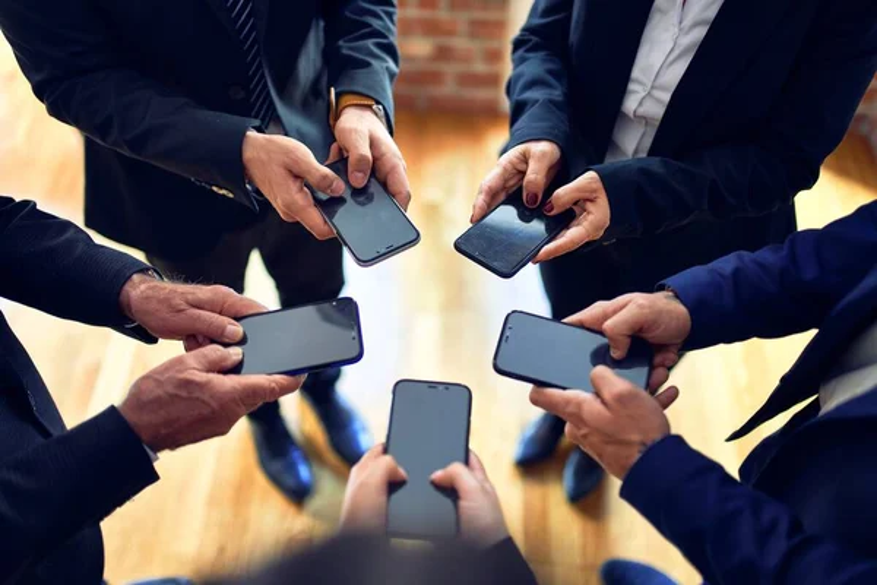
the black smartphone near <426, 454> depth value ... 96cm
the spot at <570, 495> depth value ... 132cm
the spot at <8, 410> depth value ... 91cm
the spot at <811, 266> depth value ... 92cm
the spot at <730, 107> depth value ... 99cm
